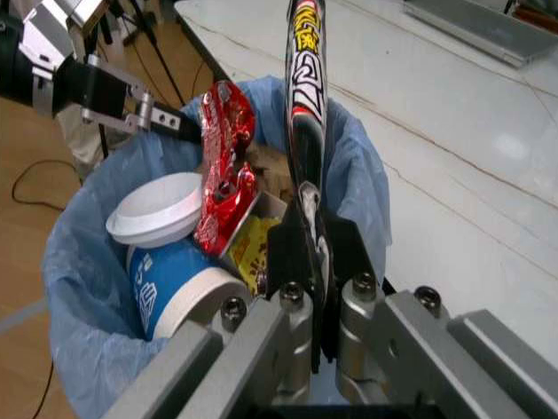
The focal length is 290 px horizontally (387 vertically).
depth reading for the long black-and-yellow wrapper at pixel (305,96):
13.8 cm.
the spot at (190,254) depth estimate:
21.3 cm.
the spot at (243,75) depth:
51.0 cm.
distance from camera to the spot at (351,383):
9.7 cm.
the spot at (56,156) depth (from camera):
156.1 cm.
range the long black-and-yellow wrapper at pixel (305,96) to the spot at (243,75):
40.4 cm.
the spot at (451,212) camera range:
33.4 cm.
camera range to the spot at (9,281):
114.3 cm.
